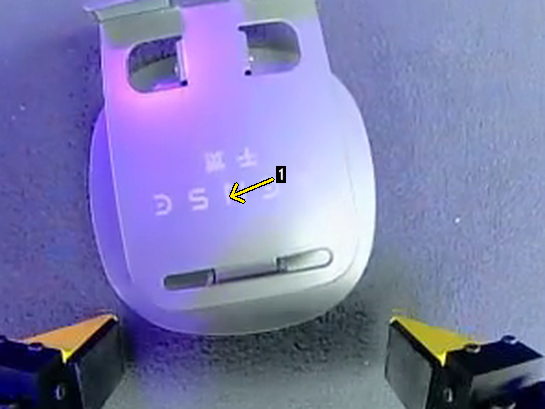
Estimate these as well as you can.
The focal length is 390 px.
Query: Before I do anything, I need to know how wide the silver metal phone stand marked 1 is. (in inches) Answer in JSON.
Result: {"value_in": 3.3}
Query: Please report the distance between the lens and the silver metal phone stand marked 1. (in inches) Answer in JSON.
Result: {"value_in": 3.6}
